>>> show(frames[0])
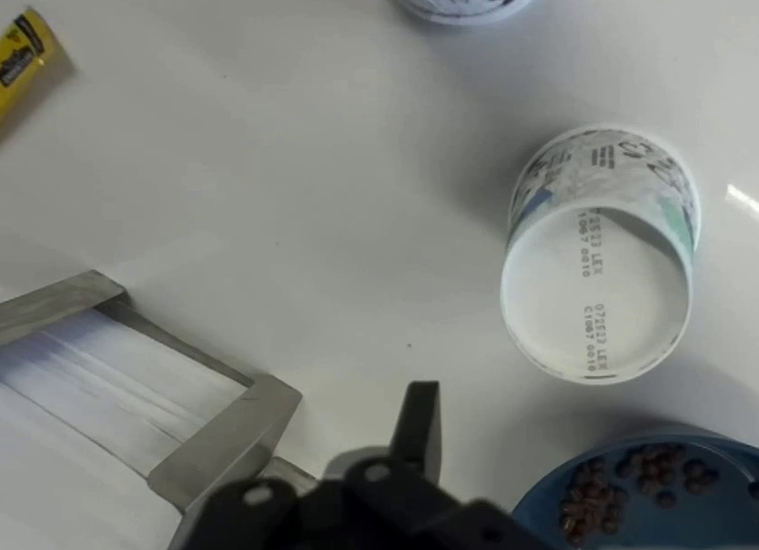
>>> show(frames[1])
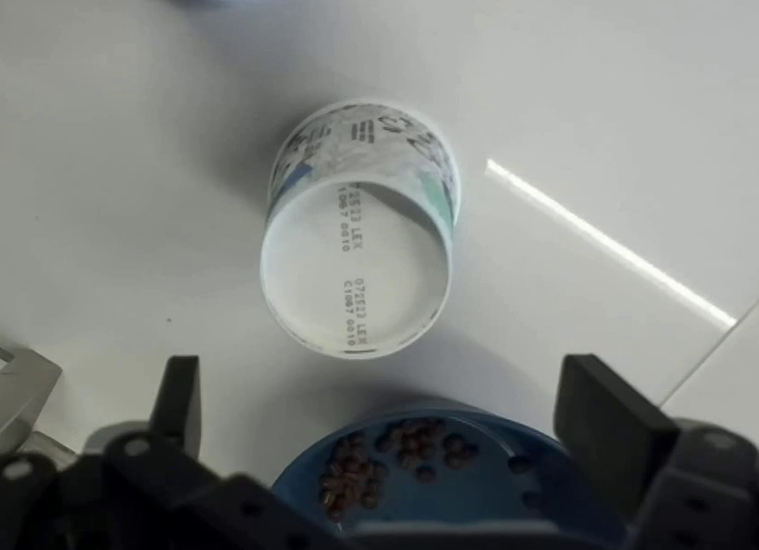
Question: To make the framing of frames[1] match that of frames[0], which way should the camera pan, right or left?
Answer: Left

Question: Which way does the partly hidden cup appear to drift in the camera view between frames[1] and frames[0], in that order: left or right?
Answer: Right

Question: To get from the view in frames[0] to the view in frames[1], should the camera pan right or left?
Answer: Right

